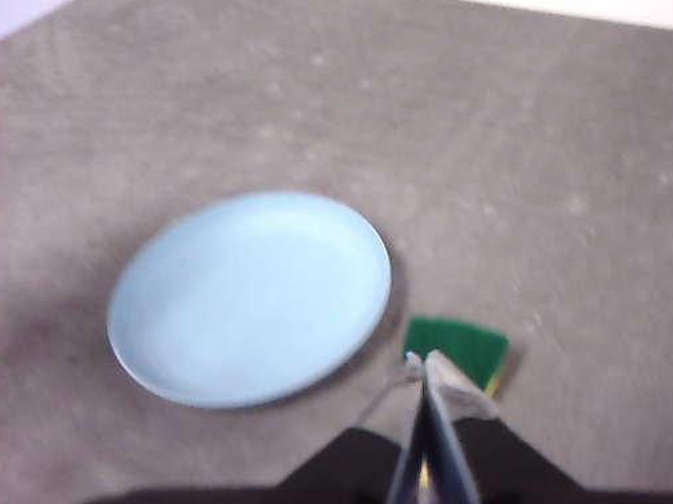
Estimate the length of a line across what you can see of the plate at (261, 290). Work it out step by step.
True span ~ 19.9 cm
Edge pixels: (115, 354), (384, 246)
Apparent span = sqrt((384 - 115)**2 + (354 - 246)**2) = 290 px
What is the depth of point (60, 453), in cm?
38.5
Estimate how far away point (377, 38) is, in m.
0.73
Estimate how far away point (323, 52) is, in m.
0.71
